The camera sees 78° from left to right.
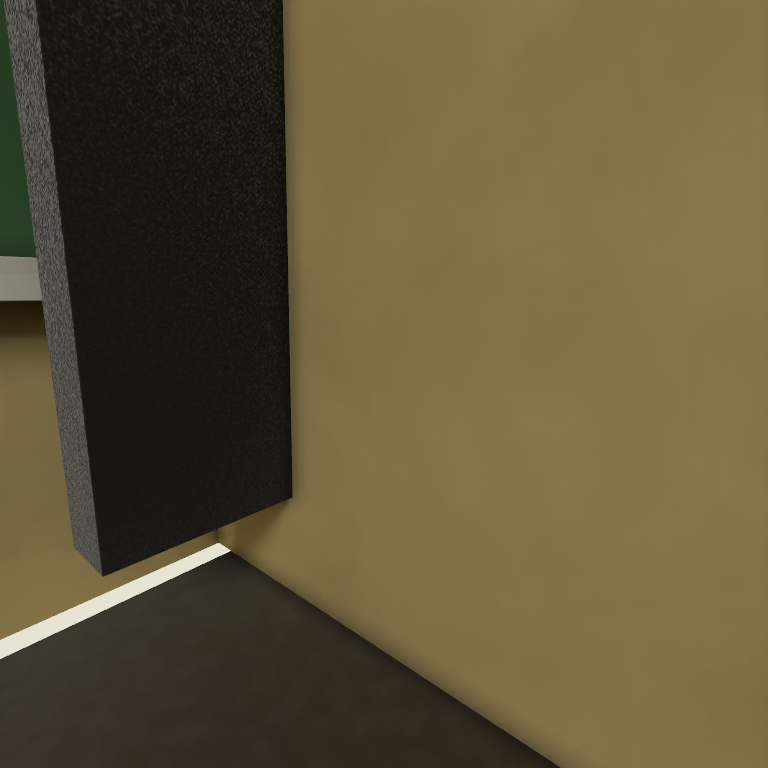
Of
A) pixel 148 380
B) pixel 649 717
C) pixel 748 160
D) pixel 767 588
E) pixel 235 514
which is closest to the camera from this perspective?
pixel 748 160

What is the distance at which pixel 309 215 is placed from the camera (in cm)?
73.7

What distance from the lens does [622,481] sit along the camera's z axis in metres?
0.496

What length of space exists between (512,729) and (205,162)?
2.898 ft

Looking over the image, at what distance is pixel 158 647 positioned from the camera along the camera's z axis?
77.3 cm

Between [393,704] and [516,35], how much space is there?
0.863 m

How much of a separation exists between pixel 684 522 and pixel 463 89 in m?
0.528

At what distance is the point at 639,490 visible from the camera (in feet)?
1.596

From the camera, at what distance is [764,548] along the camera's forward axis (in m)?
0.426

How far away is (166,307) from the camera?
25.25 inches

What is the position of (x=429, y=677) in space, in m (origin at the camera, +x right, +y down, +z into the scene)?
(0.070, 0.450, 0.718)

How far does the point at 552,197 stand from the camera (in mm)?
499

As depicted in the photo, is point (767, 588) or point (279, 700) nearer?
point (767, 588)

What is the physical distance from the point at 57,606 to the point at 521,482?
848mm

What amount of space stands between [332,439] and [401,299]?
27.1cm

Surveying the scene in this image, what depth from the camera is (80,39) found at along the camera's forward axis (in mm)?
523

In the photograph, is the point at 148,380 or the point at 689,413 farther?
the point at 148,380

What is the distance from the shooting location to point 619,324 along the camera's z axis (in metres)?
0.475

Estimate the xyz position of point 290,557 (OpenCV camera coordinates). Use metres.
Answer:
(-0.181, 0.336, 0.909)

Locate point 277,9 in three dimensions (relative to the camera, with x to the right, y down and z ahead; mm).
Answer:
(-159, -561, 702)

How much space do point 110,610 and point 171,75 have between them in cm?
87.9

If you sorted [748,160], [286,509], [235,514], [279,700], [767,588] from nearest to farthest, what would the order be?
[748,160] → [767,588] → [279,700] → [235,514] → [286,509]

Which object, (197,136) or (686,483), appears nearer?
(686,483)
